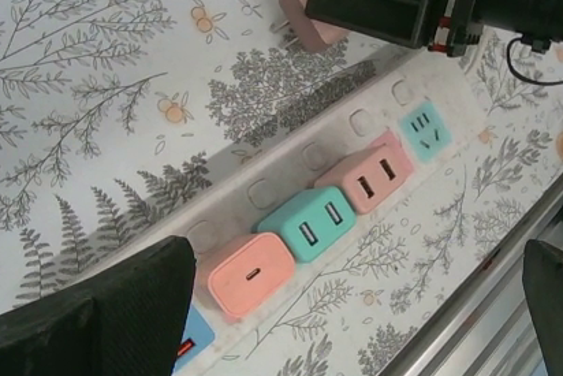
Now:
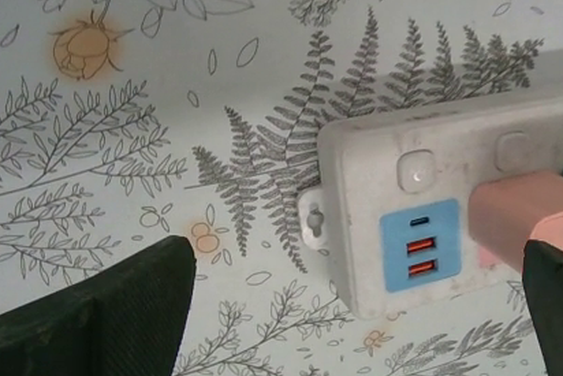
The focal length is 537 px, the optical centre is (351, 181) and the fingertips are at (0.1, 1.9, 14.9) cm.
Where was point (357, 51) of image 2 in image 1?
[62, 227]
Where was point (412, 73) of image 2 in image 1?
[114, 221]
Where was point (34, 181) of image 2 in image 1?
out of view
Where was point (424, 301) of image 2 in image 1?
[199, 373]
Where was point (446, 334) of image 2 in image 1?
out of view
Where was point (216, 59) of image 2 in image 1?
out of view
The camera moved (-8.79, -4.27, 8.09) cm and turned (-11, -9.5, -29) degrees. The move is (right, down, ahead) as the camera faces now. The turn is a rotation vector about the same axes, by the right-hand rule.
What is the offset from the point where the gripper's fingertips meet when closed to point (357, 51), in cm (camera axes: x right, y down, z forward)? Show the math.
Same point in image 1: (62, 227)
Lens distortion: small
Corrected for the turn = (62, 227) rotated by (11, 9.5, 29) degrees = (198, 10)
Parallax in x = 198 - 357 = -159 px
Pixels from centre = 198 - 351 = -153 px
Depth = (focal length * move right - pixels from centre * move ahead) / parallax = (537 * (-8.79) - (-153) * 8.09) / (-159) = (-4720.23 - (-1237.77)) / (-159) = -3482.46 / (-159) = 21.9 cm
Right of the camera = (x - centre x) * depth / focal length = (357 - 351) * 21.9 / 537 = 0.2 cm
Down from the camera = (y - centre y) * depth / focal length = (51 - 181) * 21.9 / 537 = -5.3 cm
From the fingertips = (right, down, depth) - fingertips = (0.2, -5.3, 21.9) - (0.1, 1.9, 14.9) = (0.1, -7.2, 7.0) cm
Would the fingertips close on that exact spot? no
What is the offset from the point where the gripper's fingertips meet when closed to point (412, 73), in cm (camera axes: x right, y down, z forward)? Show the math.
Same point in image 1: (114, 221)
Lens distortion: small
Corrected for the turn = (114, 221) rotated by (11, 9.5, 29) degrees = (242, 27)
Parallax in x = 242 - 412 = -170 px
Pixels from centre = 242 - 351 = -109 px
Depth = (focal length * move right - pixels from centre * move ahead) / parallax = (537 * (-8.79) - (-109) * 8.09) / (-170) = (-4720.23 - (-881.81)) / (-170) = -3838.42 / (-170) = 22.6 cm
Right of the camera = (x - centre x) * depth / focal length = (412 - 351) * 22.6 / 537 = 2.6 cm
Down from the camera = (y - centre y) * depth / focal length = (73 - 181) * 22.6 / 537 = -4.5 cm
From the fingertips = (right, down, depth) - fingertips = (2.6, -4.5, 22.6) - (0.1, 1.9, 14.9) = (2.5, -6.4, 7.7) cm
Would the fingertips close on that exact spot? no
